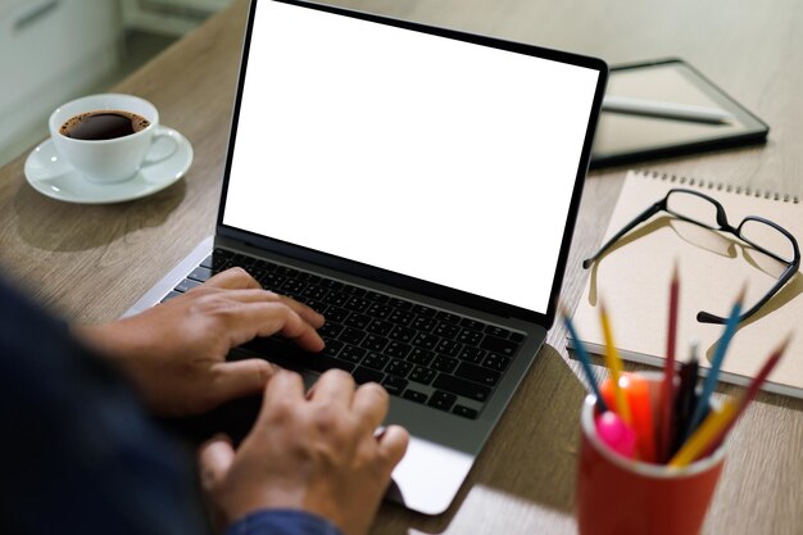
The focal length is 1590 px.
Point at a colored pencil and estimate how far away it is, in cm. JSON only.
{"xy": [668, 376], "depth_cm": 97.2}
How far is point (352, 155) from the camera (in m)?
1.264
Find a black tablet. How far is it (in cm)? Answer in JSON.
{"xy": [667, 130], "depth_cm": 151.0}
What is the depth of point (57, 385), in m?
0.770
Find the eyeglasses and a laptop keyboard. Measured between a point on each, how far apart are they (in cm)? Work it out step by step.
Eyeglasses: at (718, 222), depth ≈ 134.0 cm
Laptop keyboard: at (380, 336), depth ≈ 120.0 cm
Difference in the image plane ≈ 29.7 cm
Depth difference = 134.0 - 120.0 = 14.0 cm
Distance = sqrt(difference in the image plane^2 + depth difference^2) = sqrt(29.7^2 + 14.0^2) = 32.8 cm
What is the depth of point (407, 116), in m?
1.242
